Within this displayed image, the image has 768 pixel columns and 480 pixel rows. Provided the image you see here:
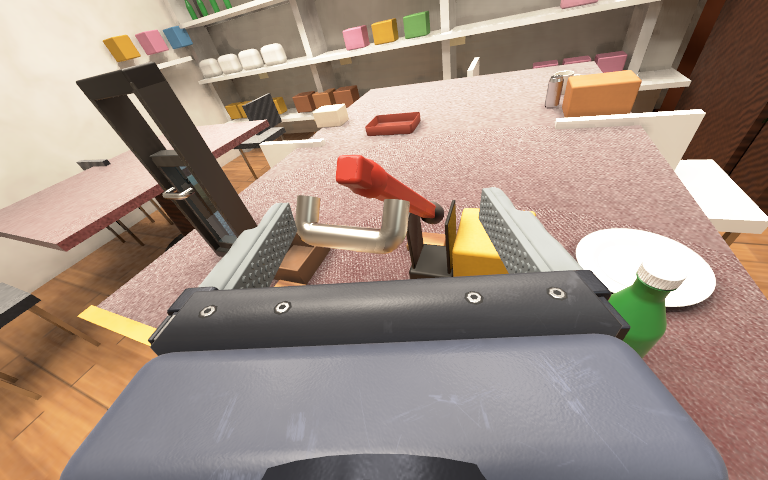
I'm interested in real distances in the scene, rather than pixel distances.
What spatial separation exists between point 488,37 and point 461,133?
1965 millimetres

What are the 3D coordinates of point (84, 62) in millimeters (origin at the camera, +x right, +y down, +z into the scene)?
(-2737, -1622, 2503)

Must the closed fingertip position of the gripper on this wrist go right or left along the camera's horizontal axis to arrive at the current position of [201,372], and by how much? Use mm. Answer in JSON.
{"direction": "left", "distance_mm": 40}

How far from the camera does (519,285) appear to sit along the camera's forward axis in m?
0.07

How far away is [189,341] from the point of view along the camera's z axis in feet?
0.22

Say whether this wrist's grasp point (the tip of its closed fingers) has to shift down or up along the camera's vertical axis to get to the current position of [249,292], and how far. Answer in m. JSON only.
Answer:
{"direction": "down", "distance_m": 0.033}

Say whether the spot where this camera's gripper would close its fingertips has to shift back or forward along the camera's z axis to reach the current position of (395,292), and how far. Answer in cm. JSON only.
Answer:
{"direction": "back", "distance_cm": 8.9}

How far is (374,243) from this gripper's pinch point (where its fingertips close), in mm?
65

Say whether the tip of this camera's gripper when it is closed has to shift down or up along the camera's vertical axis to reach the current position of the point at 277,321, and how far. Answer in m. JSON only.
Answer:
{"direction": "down", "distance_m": 0.038}

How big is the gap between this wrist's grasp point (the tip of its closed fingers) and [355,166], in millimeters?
87

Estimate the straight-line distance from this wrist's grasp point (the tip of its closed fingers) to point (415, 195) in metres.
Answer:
0.23

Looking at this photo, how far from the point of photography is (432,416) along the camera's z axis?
0.05m

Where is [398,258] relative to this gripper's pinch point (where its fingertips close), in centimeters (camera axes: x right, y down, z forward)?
(3.8, 6.8, 57.5)

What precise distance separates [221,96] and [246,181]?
135.6 centimetres

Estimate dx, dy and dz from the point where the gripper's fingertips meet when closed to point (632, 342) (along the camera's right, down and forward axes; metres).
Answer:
(0.318, 0.149, 0.188)

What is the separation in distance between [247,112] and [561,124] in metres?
2.76

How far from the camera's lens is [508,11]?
2.37 m

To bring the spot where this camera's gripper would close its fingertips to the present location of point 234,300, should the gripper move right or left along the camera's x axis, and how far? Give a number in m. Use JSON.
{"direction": "left", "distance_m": 0.043}

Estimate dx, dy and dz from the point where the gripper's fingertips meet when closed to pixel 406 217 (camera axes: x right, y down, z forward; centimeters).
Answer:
(1.8, -0.1, 6.0)

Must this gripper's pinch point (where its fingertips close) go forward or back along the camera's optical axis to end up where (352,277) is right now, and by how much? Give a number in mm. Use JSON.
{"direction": "forward", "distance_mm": 555}
